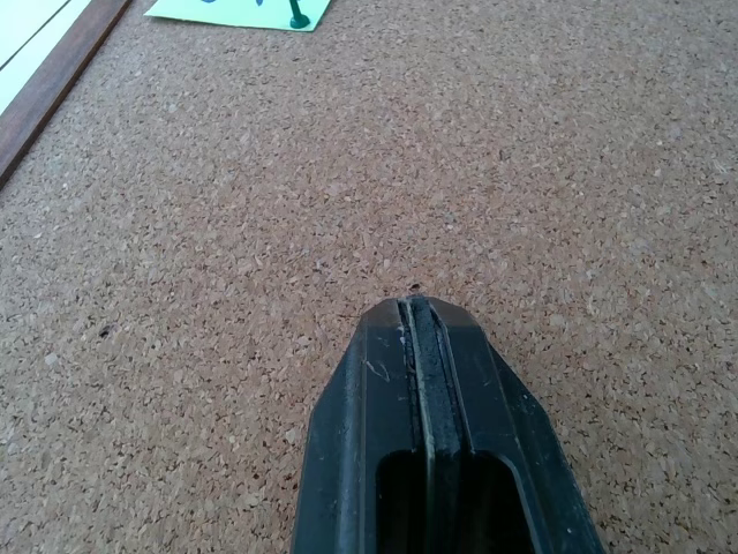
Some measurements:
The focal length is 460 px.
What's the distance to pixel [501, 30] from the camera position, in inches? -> 6.6in
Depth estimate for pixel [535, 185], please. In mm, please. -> 127mm
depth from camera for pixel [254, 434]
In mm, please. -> 97mm
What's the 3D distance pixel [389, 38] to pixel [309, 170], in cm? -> 7.2cm
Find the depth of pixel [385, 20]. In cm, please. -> 17.8cm
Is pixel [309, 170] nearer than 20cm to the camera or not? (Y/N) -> Y
